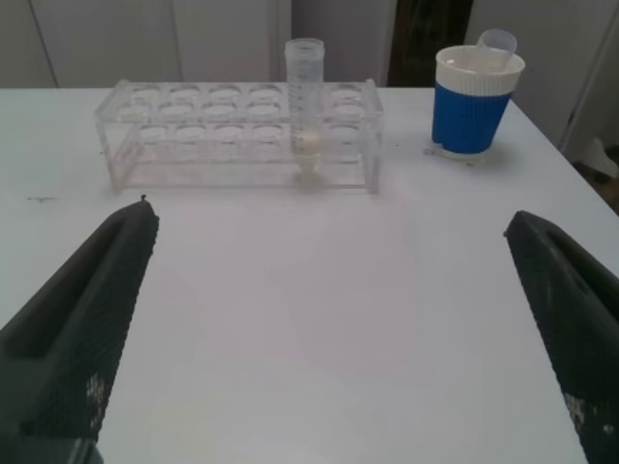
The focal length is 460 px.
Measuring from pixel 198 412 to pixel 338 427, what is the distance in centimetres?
7.6

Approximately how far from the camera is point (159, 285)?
319mm

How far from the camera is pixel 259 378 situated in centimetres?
26.3

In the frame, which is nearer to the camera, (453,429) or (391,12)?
(453,429)

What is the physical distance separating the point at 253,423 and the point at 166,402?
0.050 meters

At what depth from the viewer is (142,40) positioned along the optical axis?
1.303 meters

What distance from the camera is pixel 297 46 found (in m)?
0.366

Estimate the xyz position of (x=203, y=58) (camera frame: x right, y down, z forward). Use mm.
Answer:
(-291, -473, 1259)

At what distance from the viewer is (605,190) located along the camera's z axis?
65.75 inches

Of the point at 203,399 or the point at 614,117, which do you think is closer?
the point at 203,399

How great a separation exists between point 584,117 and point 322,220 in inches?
61.03

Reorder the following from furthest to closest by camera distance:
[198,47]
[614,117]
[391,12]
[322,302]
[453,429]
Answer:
[614,117], [198,47], [391,12], [322,302], [453,429]

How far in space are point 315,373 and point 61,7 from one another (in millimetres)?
1399

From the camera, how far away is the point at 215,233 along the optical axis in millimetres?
365

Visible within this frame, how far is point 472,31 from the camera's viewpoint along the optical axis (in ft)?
4.845

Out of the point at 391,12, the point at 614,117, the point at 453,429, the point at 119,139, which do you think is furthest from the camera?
the point at 614,117

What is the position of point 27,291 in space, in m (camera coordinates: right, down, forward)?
(-0.196, 0.042, 0.311)

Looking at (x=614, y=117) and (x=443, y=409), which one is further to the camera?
(x=614, y=117)

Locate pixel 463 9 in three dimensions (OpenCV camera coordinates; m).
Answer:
(0.832, -1.207, 2.542)

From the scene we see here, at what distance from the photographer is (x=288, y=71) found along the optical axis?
0.371m

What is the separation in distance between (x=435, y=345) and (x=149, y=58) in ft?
4.321

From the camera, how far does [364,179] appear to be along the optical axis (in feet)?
1.393

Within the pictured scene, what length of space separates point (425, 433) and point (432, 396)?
2.3 cm
